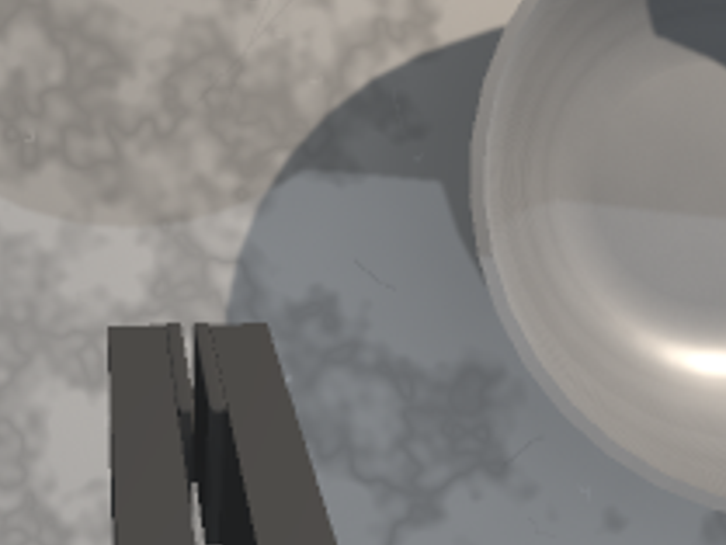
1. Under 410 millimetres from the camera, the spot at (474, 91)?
Yes
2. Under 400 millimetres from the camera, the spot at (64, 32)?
Yes
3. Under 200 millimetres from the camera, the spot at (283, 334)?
No
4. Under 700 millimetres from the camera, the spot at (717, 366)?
Yes
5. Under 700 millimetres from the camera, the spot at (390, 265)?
Yes
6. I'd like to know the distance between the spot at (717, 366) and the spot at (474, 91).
About 8.5 centimetres
